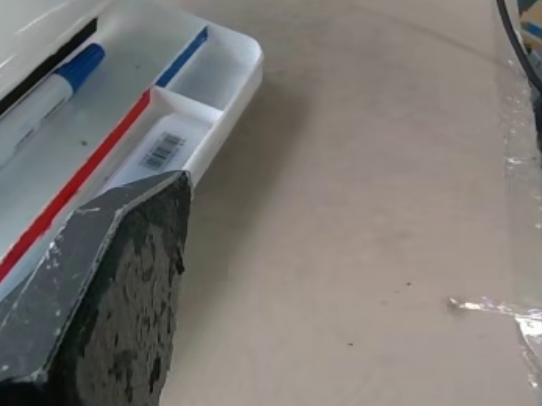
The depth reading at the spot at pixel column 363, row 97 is 311 mm.
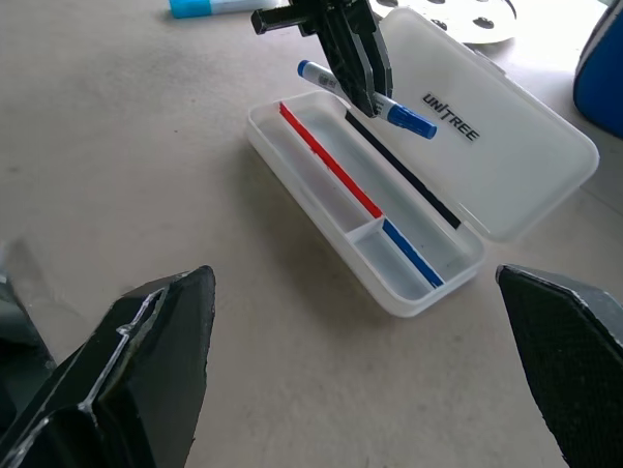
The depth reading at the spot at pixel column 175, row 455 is 72 mm.
